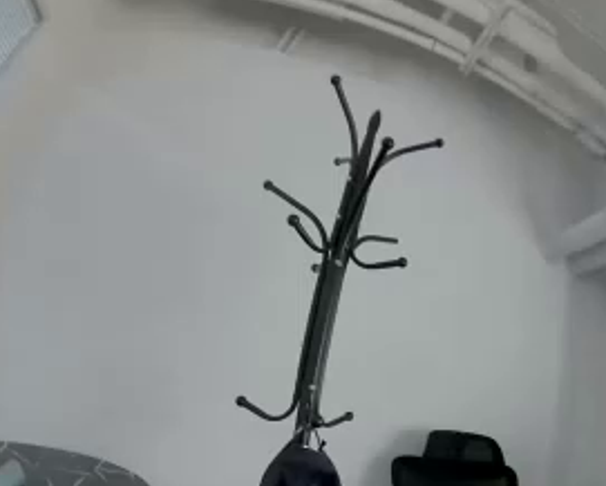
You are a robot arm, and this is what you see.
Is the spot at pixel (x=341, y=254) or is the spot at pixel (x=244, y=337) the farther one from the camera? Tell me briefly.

The spot at pixel (x=244, y=337) is the more distant one.

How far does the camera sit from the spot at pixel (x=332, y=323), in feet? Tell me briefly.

Roughly 2.1 feet from the viewpoint.

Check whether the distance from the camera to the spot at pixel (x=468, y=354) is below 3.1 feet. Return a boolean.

False

